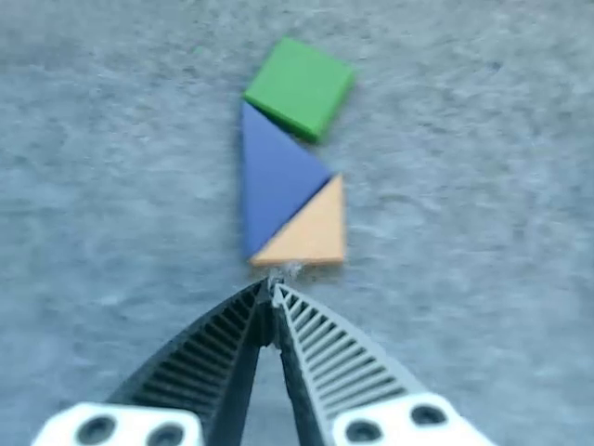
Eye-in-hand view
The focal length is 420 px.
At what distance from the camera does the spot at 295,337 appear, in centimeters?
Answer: 10 cm
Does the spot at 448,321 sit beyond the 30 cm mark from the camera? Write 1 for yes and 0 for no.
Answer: 0
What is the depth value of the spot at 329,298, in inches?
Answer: 6 in
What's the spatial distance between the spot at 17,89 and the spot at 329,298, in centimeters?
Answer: 15 cm
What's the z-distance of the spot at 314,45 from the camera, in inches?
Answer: 7 in
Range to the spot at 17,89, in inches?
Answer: 7 in
